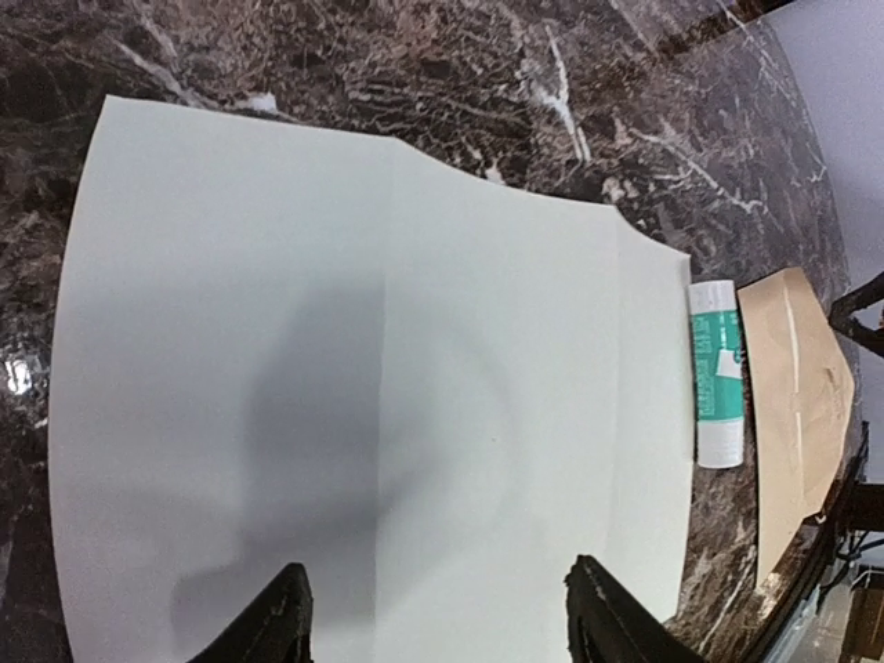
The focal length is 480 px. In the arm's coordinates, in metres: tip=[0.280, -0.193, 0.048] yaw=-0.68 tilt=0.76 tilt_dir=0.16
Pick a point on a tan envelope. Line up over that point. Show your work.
Tan envelope: at (803, 380)
Spot straight below the gripper: (376, 544)
Gap right in the picture ~ 0.352 m
Gap up in the picture ~ 0.035 m
Picture right, in the arm's axes = (cos(yaw), sin(yaw)) = (cos(-0.68), sin(-0.68)) = (0.778, -0.629)
Picture up, in the arm's axes = (-sin(yaw), cos(yaw)) = (0.629, 0.778)
Move = gap right * picture right + gap up * picture up = 0.352 * (0.778, -0.629) + 0.035 * (0.629, 0.778) = (0.296, -0.194) m
New position = tip + move = (0.280, -0.193) + (0.296, -0.194) = (0.576, -0.387) m
Length of the move = sqrt(0.296**2 + (-0.194)**2) = 0.354 m
Already lined up (within 0.02 m)? 0.354 >= 0.02, so no
